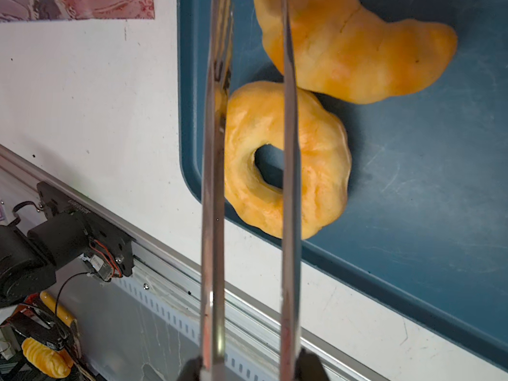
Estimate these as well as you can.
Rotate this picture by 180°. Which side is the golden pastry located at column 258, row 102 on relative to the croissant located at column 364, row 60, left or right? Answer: right
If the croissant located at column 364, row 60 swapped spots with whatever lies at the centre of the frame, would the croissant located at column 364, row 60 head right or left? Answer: left
